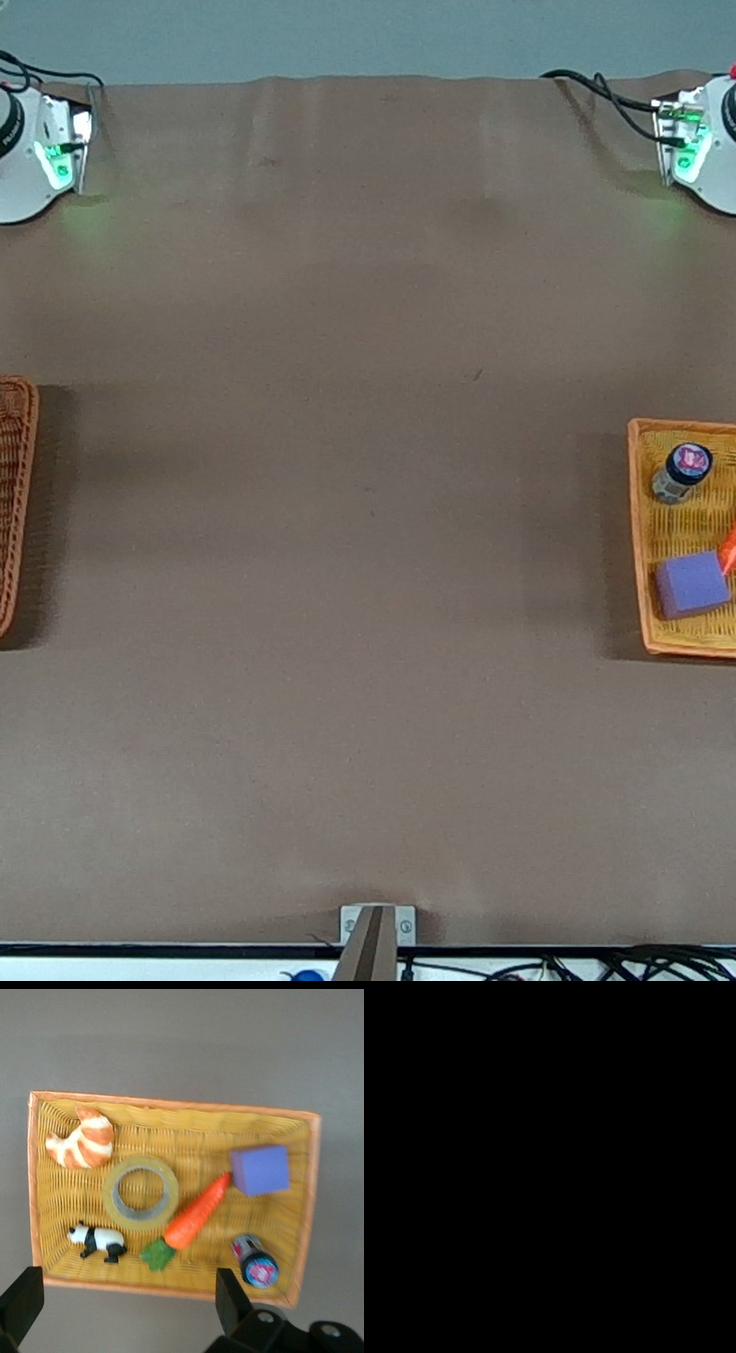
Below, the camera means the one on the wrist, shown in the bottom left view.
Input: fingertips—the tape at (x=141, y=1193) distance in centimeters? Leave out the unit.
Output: 31.4
